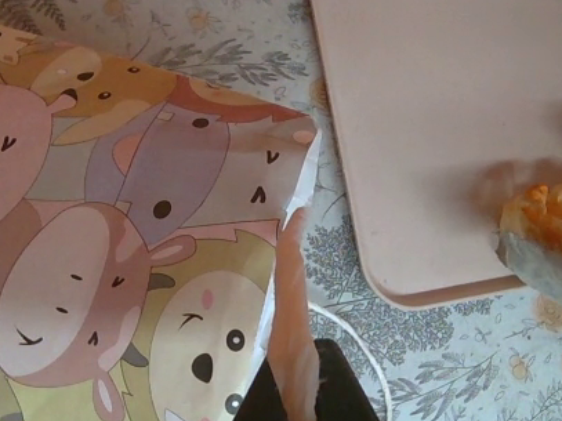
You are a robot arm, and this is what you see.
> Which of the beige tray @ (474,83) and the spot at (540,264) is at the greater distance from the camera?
The beige tray @ (474,83).
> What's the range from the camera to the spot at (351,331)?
0.35 metres.
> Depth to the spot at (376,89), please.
0.38 metres.
